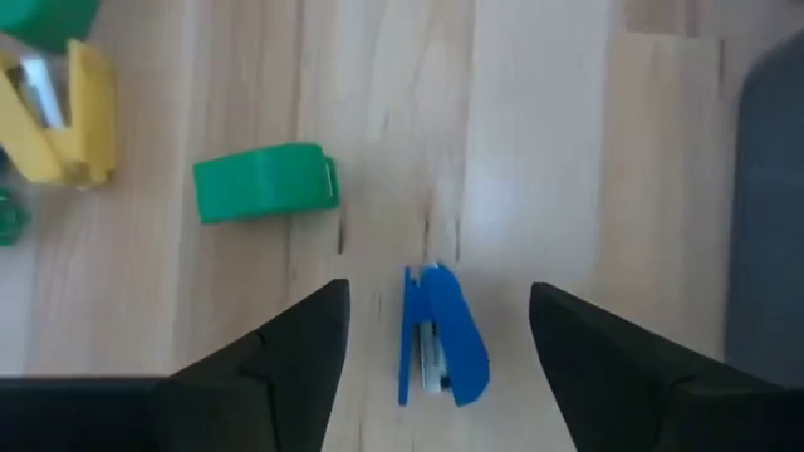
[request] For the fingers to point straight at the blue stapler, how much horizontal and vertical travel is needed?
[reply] 1 mm to the left / 9 mm down
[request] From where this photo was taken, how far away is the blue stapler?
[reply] Approx. 115 mm
